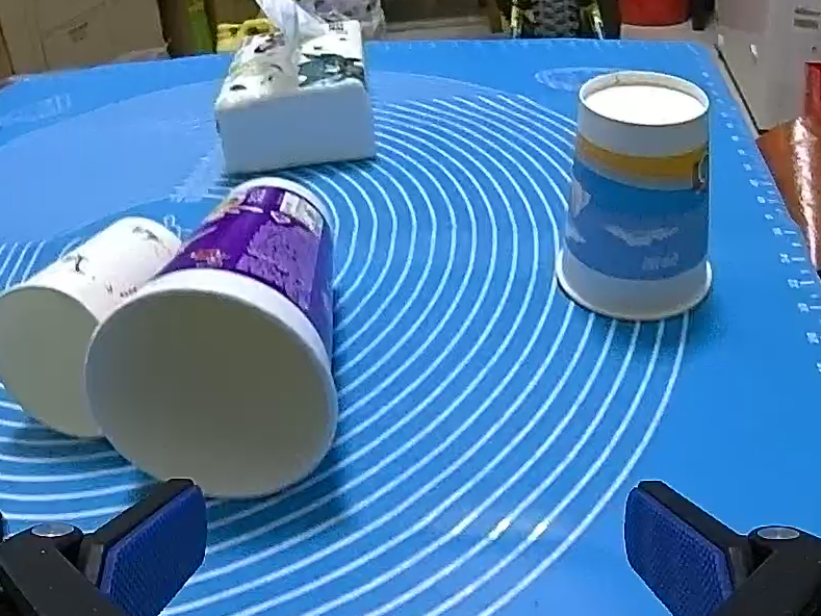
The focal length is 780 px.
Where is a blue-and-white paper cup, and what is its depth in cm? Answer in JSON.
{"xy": [639, 206], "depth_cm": 28.7}
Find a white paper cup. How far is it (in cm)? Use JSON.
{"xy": [72, 315], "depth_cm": 25.1}
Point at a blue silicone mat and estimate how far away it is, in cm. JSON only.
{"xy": [481, 466], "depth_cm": 25.7}
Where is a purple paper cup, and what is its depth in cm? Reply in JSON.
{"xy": [231, 353], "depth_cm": 22.3}
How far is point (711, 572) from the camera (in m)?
0.097
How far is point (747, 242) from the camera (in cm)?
35.3
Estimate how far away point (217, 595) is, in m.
0.221
